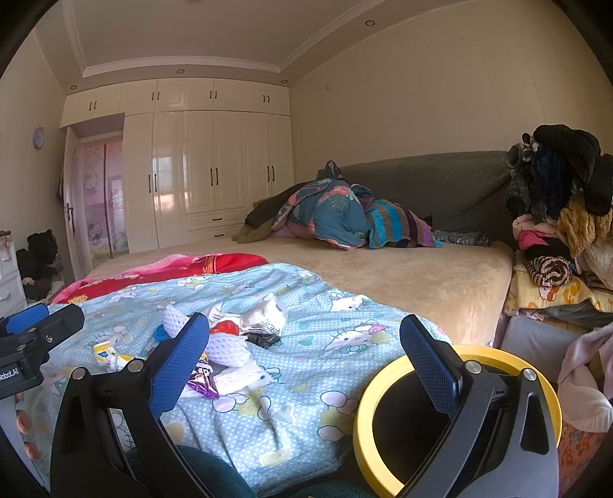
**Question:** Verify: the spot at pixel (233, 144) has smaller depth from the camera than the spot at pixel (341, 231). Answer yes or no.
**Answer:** No

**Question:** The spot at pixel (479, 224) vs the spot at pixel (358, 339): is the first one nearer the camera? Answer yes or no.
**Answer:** No

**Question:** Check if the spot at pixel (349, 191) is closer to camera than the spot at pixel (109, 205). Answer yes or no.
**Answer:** Yes

